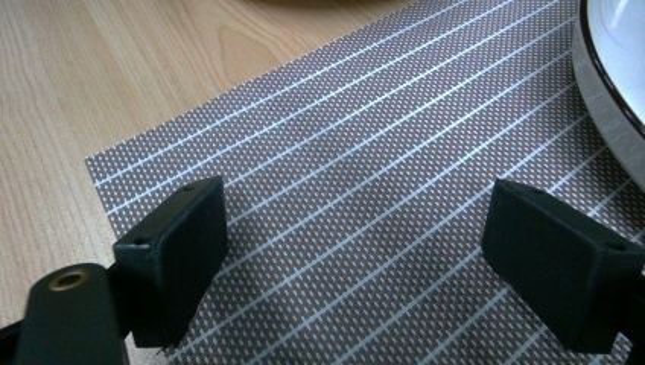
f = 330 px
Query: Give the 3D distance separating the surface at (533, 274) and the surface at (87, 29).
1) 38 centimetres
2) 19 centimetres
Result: 2)
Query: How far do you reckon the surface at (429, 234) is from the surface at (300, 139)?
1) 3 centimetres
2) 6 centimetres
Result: 2)
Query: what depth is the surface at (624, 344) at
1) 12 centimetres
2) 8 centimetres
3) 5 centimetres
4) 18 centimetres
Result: 2)
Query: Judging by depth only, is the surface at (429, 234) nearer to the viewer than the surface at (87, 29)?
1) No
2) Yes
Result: 2)
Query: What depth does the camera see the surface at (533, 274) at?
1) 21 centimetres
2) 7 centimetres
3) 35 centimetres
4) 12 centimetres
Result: 2)
